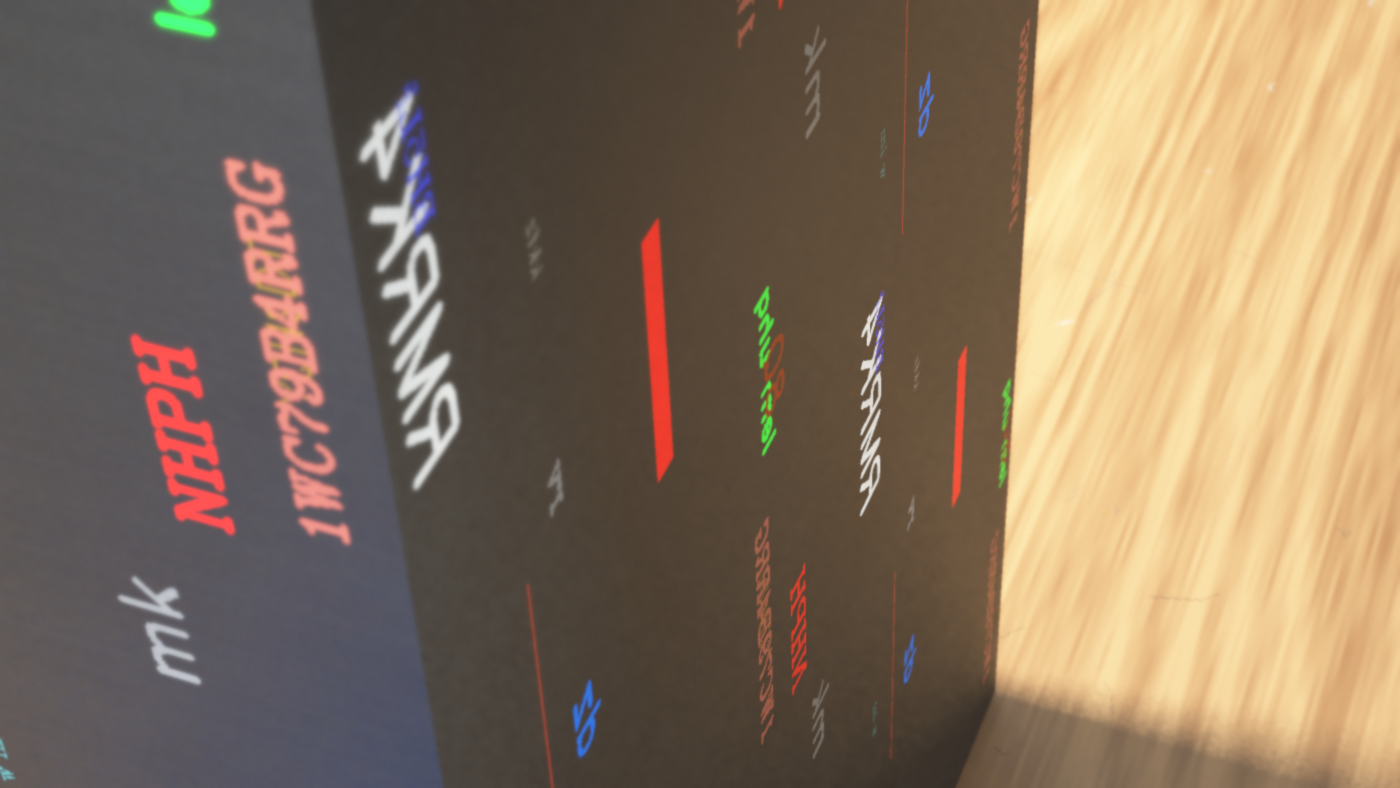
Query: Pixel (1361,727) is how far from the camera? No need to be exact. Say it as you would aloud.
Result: forty-seven centimetres
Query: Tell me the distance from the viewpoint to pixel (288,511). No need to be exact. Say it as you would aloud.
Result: twenty centimetres
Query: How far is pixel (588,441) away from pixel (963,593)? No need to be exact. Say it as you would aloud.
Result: twenty centimetres
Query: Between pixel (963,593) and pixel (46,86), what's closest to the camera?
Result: pixel (46,86)
